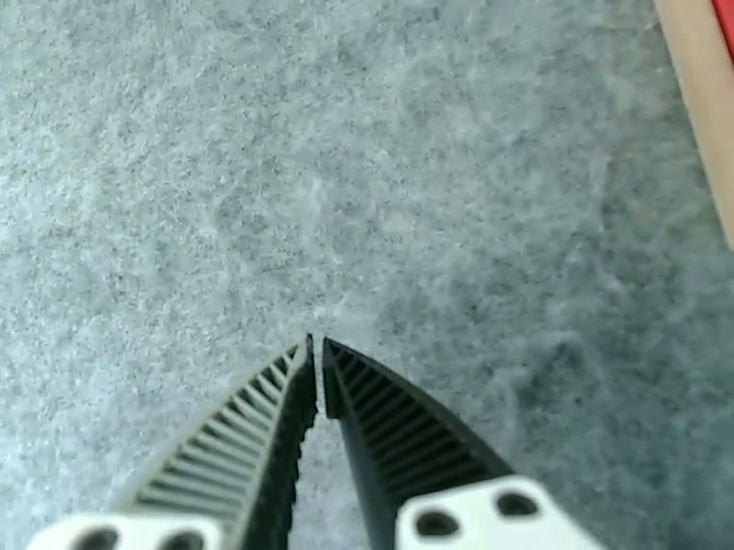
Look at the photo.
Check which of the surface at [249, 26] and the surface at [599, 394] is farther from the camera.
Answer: The surface at [249, 26].
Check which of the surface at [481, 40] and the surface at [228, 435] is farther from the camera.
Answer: The surface at [481, 40].
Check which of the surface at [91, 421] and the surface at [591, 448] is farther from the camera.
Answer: The surface at [91, 421].
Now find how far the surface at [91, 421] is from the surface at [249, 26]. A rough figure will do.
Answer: 142 mm.
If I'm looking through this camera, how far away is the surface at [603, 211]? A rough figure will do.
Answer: 140 mm.
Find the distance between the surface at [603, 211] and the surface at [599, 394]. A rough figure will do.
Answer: 49 mm.
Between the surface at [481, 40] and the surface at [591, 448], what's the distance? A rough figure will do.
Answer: 118 mm.
